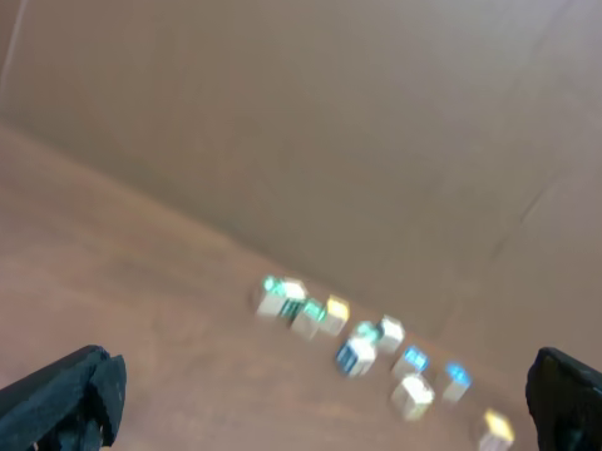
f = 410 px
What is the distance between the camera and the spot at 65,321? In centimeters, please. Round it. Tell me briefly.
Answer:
The spot at 65,321 sits 34 cm from the camera.
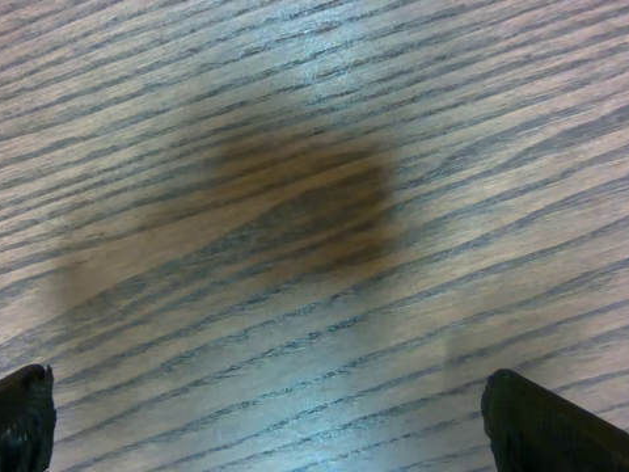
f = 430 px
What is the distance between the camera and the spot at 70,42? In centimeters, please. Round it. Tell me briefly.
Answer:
The spot at 70,42 sits 10 cm from the camera.
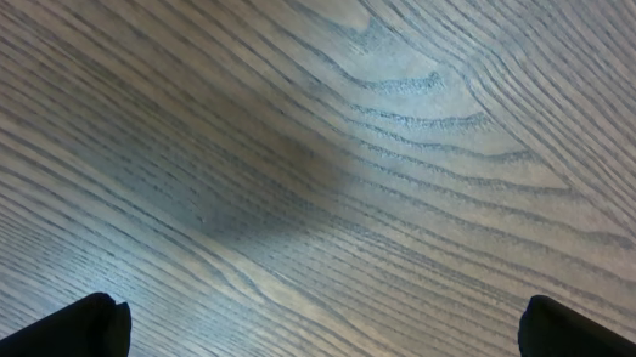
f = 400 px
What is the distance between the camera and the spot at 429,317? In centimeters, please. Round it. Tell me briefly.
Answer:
The spot at 429,317 sits 21 cm from the camera.
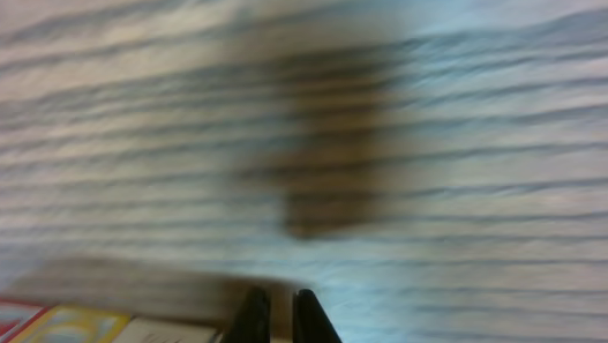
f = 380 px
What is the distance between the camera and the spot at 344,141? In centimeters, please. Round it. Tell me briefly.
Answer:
The spot at 344,141 sits 11 cm from the camera.
